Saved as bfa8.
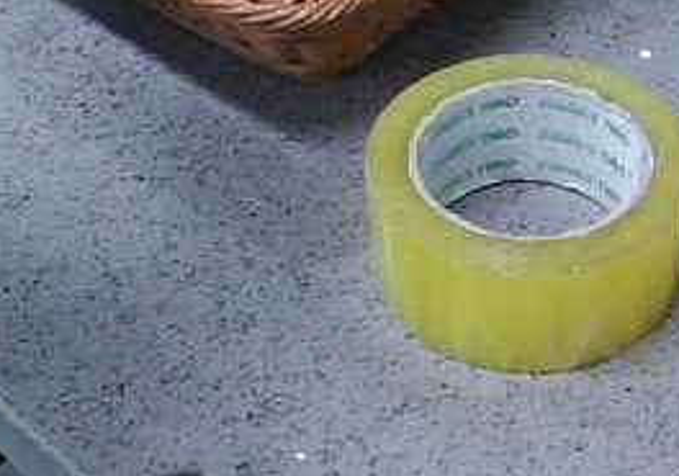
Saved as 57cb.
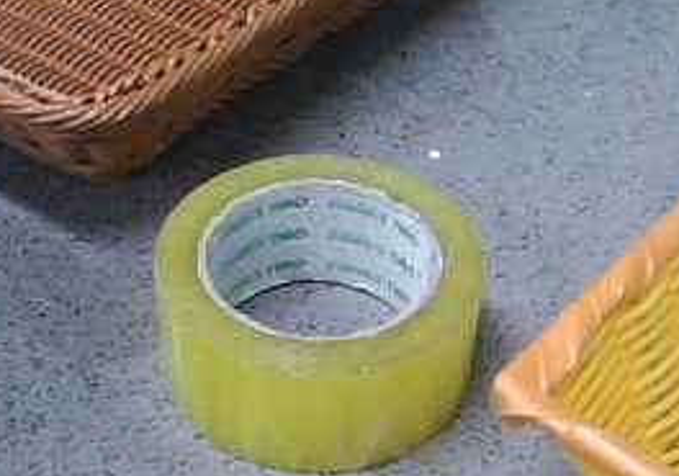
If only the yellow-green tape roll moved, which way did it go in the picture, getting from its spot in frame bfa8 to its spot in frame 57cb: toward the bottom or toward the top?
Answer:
toward the bottom
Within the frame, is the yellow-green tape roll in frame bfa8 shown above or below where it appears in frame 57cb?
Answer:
above
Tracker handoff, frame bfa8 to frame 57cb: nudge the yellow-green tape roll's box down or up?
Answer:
down
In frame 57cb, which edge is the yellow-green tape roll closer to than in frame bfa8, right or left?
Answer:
left
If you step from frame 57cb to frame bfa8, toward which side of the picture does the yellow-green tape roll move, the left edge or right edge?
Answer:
right edge
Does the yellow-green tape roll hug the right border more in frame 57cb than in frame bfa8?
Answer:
no
